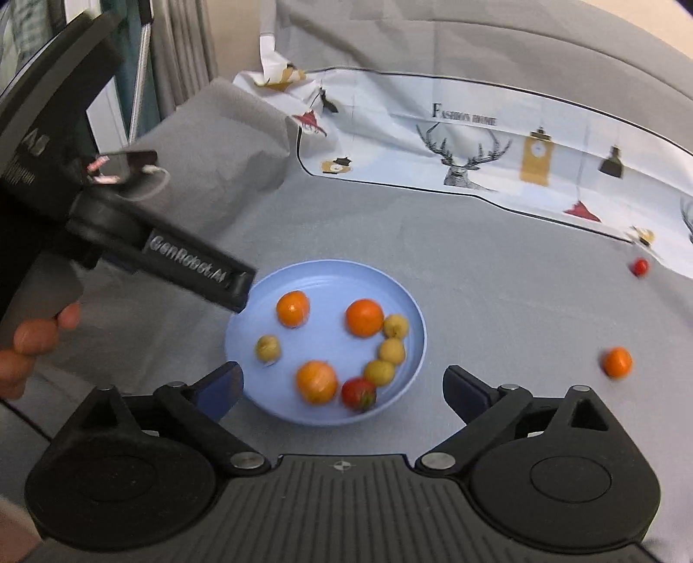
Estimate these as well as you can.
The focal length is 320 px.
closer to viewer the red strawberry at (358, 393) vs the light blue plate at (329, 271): red strawberry
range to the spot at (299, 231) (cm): 45.3
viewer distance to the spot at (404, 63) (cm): 49.2
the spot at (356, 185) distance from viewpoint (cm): 54.1
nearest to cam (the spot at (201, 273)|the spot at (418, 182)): spot at (201, 273)
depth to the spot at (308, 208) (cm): 49.2
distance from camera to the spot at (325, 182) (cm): 55.2
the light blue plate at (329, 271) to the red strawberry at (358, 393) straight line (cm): 15.8
